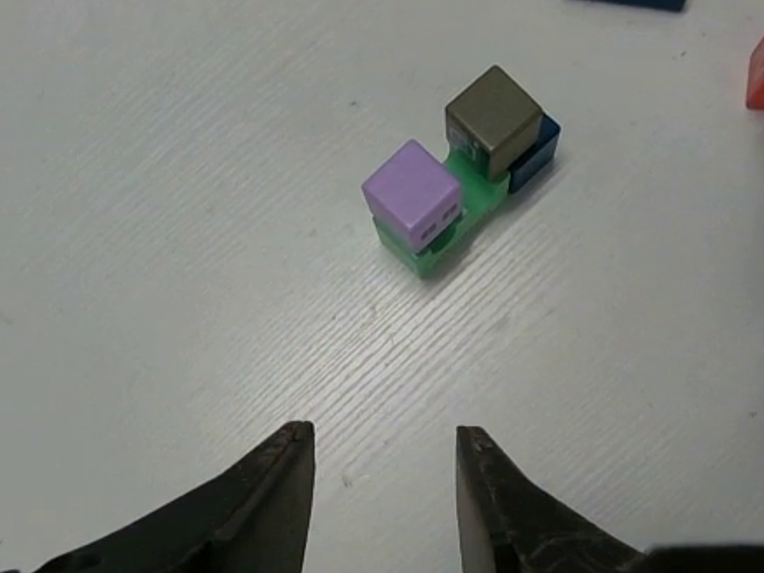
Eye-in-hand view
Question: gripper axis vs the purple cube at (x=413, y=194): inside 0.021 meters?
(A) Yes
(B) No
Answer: B

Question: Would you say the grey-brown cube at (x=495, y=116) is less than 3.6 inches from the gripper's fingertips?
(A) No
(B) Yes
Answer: A

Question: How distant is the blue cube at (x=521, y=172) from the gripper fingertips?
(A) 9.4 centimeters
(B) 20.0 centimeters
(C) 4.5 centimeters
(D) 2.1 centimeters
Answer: B

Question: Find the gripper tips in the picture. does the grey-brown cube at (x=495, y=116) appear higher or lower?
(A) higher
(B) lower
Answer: A

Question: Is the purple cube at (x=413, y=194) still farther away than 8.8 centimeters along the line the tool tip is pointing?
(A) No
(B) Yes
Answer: B

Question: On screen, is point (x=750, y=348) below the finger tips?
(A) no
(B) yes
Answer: A

